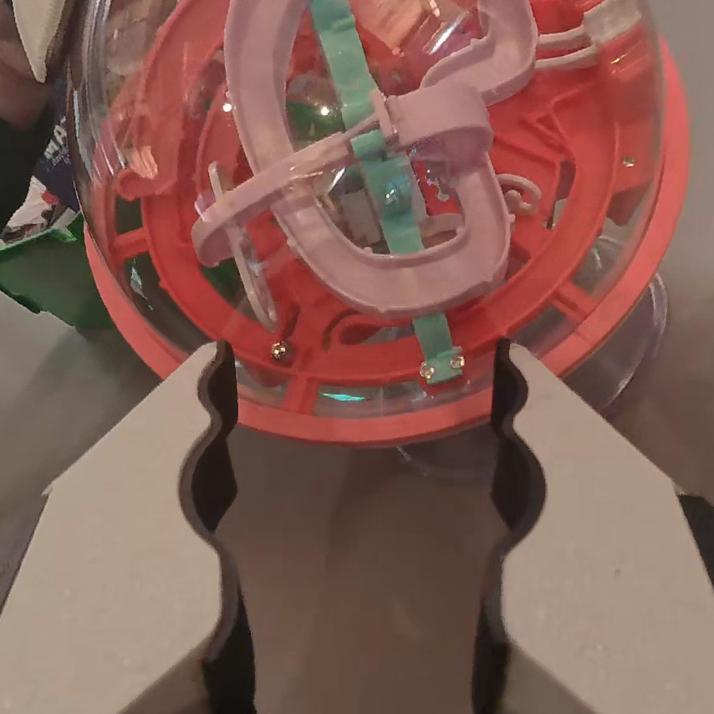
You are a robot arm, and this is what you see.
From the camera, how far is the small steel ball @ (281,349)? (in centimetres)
Its depth is about 15.2 cm.
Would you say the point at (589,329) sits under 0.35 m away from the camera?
yes
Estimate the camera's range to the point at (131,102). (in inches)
Roughly 6.0 in from the viewpoint.
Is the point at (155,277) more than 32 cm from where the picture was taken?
no
